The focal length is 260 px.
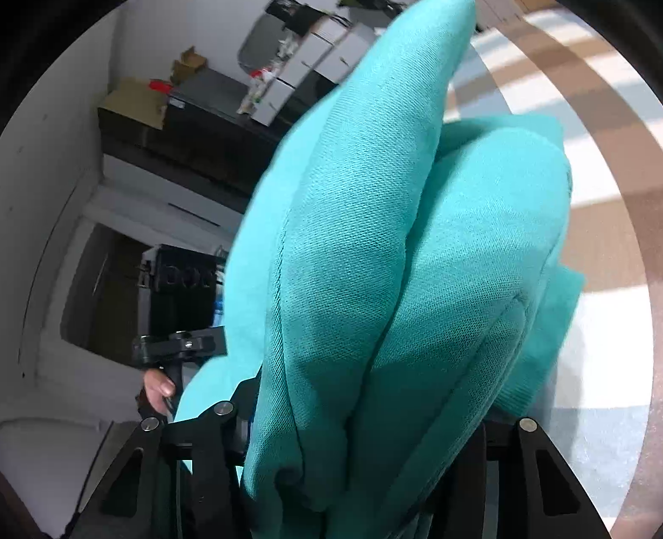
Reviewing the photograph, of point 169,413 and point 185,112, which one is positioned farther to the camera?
point 185,112

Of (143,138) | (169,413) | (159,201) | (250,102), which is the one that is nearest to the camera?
(169,413)

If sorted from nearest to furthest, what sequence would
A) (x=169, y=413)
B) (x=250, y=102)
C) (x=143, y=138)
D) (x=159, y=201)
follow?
1. (x=169, y=413)
2. (x=250, y=102)
3. (x=143, y=138)
4. (x=159, y=201)

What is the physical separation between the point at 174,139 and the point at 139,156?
0.684 metres

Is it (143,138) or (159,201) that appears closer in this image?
(143,138)

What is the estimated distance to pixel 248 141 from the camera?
1.602 meters

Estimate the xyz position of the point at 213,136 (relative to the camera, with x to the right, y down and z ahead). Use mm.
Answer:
(-851, -968, 1577)

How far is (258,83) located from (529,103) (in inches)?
63.21

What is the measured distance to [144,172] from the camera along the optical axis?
207.4 centimetres

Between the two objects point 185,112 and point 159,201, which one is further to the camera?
point 159,201

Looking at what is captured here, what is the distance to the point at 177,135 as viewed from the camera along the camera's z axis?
5.175 ft

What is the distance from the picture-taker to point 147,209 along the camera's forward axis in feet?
8.171

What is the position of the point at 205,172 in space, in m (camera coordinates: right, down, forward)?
(-1.126, -0.875, 2.040)

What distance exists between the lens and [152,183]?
7.329 ft

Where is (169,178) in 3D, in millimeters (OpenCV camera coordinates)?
(-1630, -943, 2158)

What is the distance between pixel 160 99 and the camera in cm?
146.6

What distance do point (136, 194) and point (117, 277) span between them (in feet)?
3.314

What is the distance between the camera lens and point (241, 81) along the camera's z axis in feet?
4.932

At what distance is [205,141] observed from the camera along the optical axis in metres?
1.643

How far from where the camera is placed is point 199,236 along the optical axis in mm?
2794

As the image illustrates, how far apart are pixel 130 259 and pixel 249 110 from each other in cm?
224.0

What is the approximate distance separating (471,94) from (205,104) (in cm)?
174.8

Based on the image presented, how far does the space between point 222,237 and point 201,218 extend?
356 millimetres
